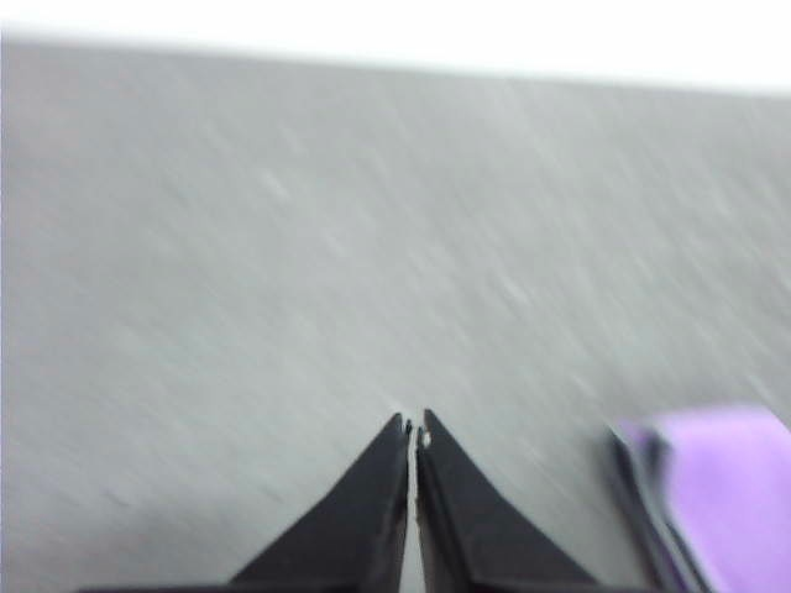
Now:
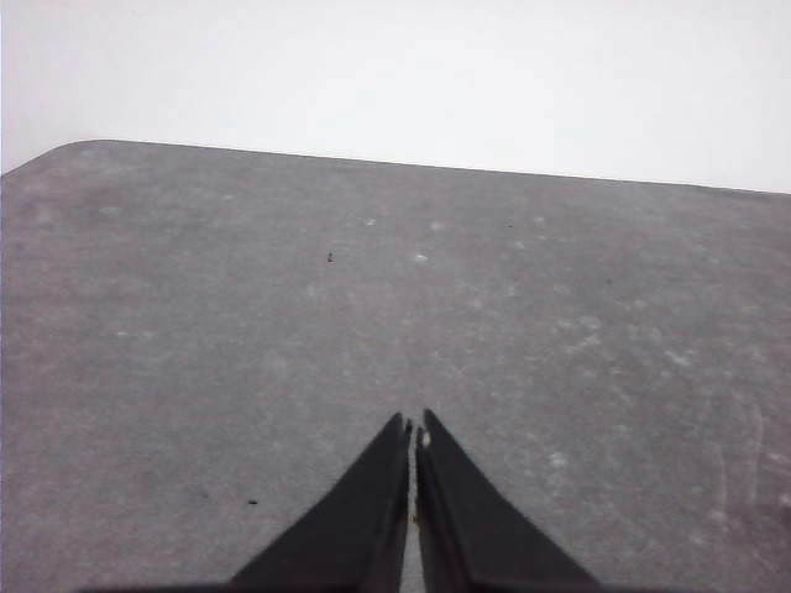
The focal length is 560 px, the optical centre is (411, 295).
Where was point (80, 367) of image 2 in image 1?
out of view
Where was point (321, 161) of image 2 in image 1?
[158, 48]
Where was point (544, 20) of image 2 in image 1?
out of view
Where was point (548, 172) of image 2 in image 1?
[412, 60]
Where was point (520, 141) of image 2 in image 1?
[382, 26]
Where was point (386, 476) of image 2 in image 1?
on the gripper
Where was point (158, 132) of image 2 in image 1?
out of view
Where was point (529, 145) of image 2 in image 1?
[391, 30]
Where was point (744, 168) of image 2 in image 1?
[602, 55]
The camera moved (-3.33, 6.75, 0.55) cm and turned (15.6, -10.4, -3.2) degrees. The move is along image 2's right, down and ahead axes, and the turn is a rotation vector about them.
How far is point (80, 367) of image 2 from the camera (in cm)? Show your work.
Same point in image 1: out of view, so can't triangulate
Depth ~ 32.5 cm
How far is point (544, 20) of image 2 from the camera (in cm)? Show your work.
Same point in image 1: out of view, so can't triangulate
Depth ~ 62.1 cm
